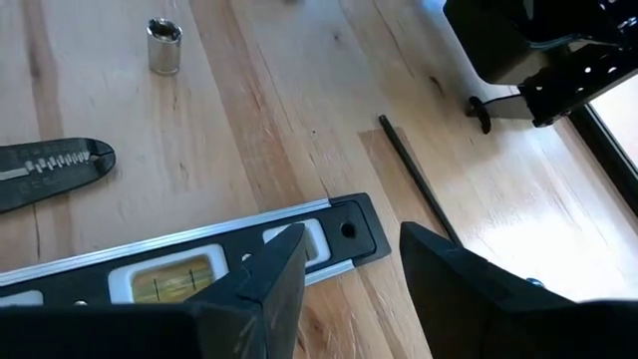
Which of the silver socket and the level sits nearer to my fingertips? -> level
